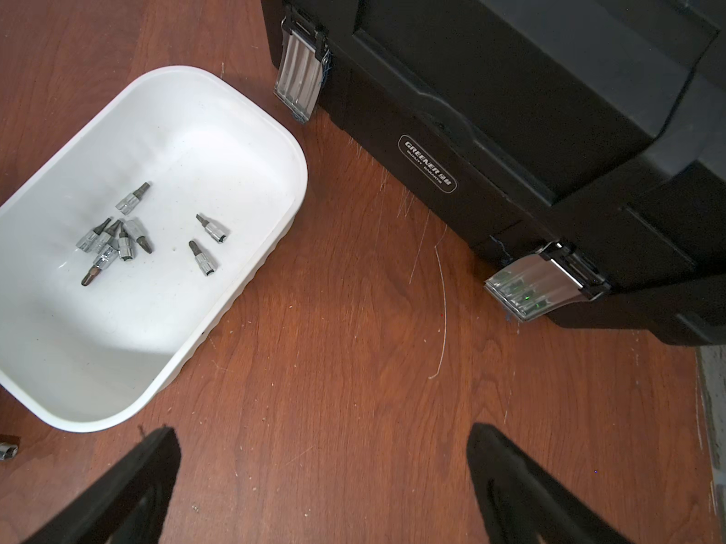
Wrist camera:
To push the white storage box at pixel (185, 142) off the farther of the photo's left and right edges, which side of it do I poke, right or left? Left
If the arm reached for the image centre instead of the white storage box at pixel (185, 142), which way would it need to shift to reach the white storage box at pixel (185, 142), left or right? Left
